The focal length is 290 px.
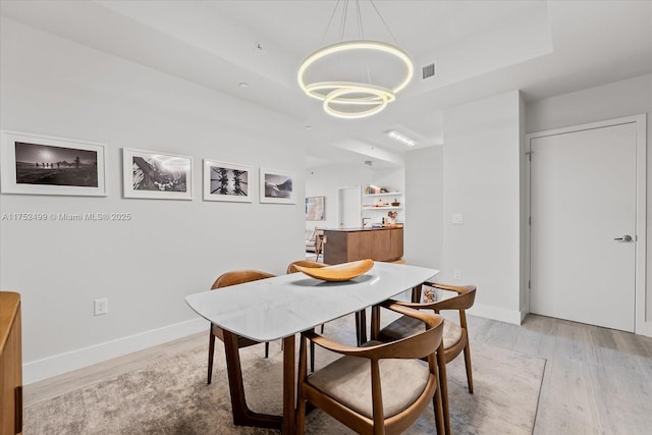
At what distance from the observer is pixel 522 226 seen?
3.12 metres

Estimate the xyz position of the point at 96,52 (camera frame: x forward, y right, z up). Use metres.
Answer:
(2.29, -1.84, 1.32)

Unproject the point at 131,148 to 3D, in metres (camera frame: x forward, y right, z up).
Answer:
(2.48, -1.68, 0.60)

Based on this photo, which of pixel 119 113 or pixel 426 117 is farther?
pixel 426 117

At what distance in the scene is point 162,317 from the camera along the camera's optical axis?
268 centimetres

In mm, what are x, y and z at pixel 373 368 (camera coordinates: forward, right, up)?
(1019, 168, -536)

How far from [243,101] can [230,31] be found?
0.84 m

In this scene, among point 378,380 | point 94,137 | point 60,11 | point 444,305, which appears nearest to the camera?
point 378,380

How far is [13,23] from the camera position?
1971mm

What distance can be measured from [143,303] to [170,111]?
179 centimetres

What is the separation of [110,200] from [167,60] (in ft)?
4.21

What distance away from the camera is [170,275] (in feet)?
8.95

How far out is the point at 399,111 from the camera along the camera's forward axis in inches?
145

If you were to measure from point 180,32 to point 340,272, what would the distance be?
2.18 metres

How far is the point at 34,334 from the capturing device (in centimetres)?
205

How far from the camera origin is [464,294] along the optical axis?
1.57 metres

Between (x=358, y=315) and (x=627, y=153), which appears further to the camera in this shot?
(x=627, y=153)

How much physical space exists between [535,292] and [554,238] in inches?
25.9

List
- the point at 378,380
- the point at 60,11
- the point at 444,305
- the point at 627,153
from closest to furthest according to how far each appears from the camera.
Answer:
the point at 378,380 < the point at 444,305 < the point at 60,11 < the point at 627,153

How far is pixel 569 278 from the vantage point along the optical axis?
311 centimetres

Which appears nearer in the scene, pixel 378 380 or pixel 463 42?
pixel 378 380

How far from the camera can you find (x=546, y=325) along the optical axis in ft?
9.84

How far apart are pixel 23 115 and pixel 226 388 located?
2.36 m
